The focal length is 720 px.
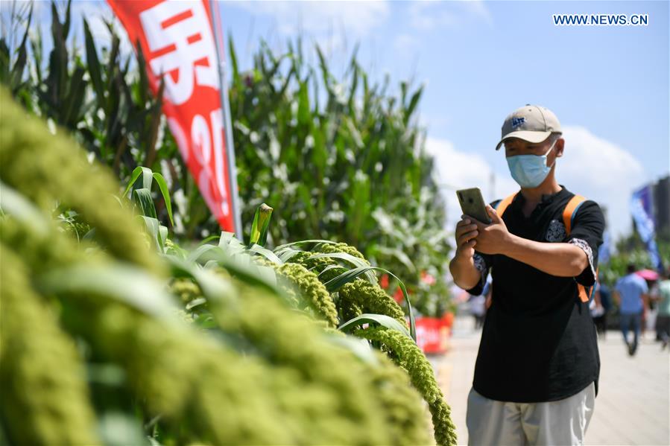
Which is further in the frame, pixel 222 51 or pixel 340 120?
pixel 340 120

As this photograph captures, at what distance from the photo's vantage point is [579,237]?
2.57 m

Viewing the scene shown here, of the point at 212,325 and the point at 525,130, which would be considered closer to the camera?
the point at 212,325

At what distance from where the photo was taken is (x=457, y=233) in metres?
2.53

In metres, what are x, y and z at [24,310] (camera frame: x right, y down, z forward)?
(-0.19, 0.05, 0.44)

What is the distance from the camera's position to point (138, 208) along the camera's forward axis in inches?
52.4

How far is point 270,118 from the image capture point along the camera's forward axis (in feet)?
24.0

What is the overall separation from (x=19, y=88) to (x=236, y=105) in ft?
7.72

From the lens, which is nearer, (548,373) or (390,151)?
(548,373)

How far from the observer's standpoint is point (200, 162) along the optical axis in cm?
418

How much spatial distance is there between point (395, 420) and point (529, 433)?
6.81 ft

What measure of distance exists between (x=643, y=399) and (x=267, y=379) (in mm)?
8313

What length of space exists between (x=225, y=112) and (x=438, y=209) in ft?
31.0

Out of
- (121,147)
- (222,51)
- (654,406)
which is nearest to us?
(222,51)

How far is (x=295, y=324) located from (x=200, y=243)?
828 millimetres

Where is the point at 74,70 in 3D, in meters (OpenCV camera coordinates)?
(-1.90, -1.11, 5.23)

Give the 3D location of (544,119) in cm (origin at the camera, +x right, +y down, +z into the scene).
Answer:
(80, -40, 275)

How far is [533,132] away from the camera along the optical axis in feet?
8.98

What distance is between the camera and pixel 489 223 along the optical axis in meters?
2.46

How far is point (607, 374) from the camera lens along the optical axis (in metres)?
10.5

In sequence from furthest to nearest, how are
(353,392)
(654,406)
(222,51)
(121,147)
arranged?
(654,406) → (121,147) → (222,51) → (353,392)

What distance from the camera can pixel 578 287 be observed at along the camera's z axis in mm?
2652

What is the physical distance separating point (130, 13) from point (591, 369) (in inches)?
117
